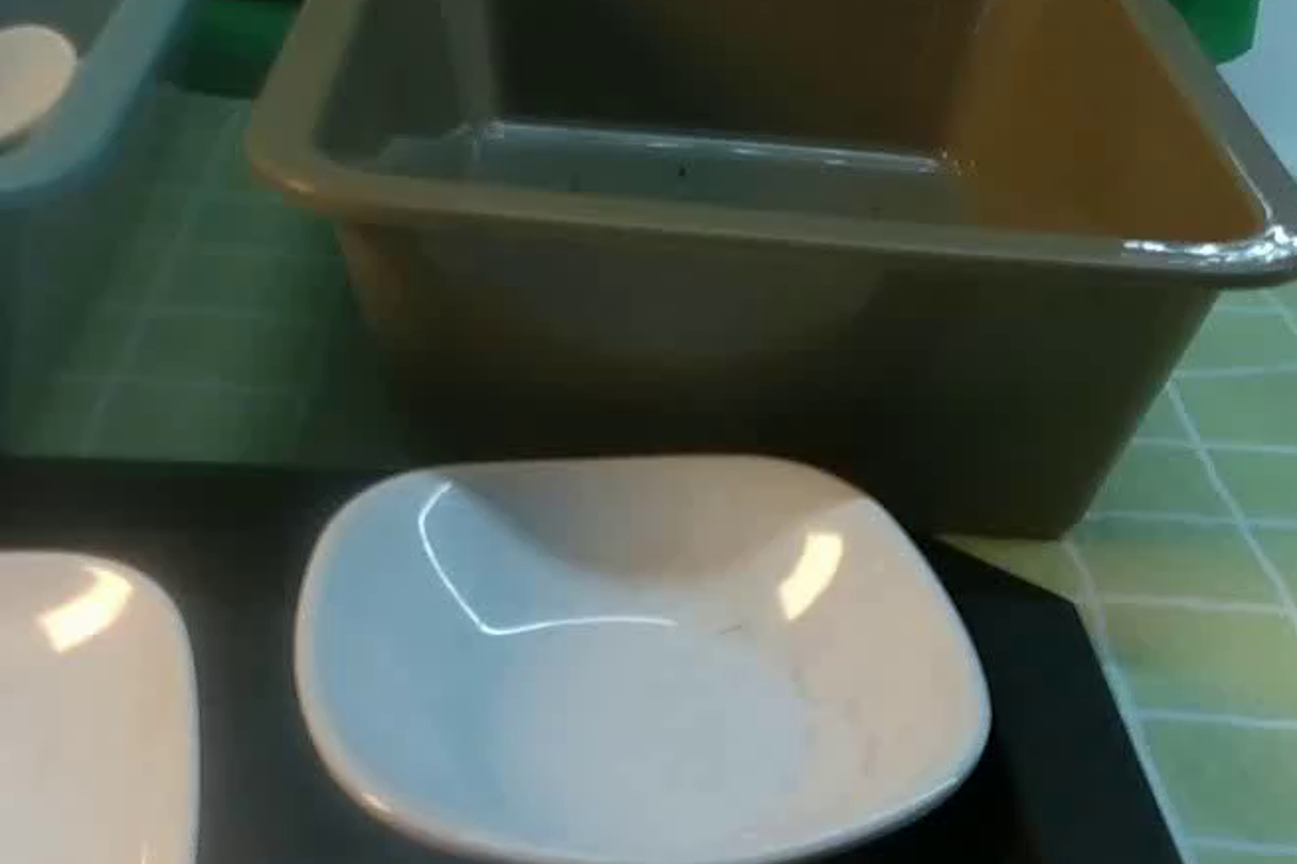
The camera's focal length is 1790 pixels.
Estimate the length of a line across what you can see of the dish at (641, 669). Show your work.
Real size ≈ 12.4 cm
Edge pixels: (298, 678), (976, 656)
Size in pixels = √((976 - 298)² + (678 - 656)²) = 678 px
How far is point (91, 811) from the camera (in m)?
0.31
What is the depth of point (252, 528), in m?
0.37
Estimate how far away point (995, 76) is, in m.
0.59
